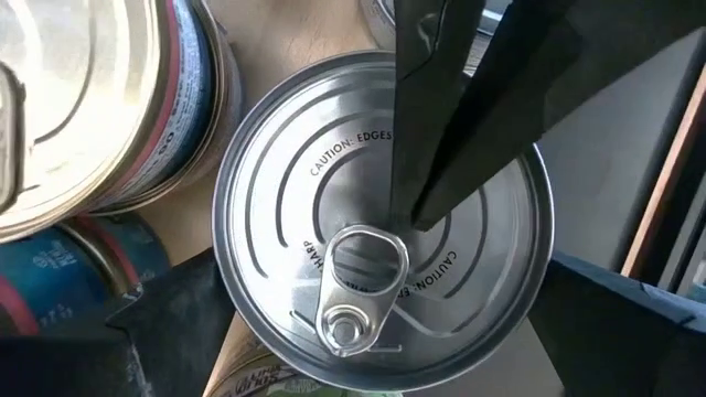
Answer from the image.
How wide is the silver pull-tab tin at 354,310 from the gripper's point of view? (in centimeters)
1.8 centimeters
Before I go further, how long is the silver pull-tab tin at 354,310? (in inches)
1.2 inches
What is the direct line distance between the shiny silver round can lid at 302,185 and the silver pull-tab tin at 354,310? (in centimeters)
3.3 centimeters
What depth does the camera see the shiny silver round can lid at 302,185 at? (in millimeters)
92 millimeters
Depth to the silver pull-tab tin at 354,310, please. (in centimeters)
8.4 centimeters
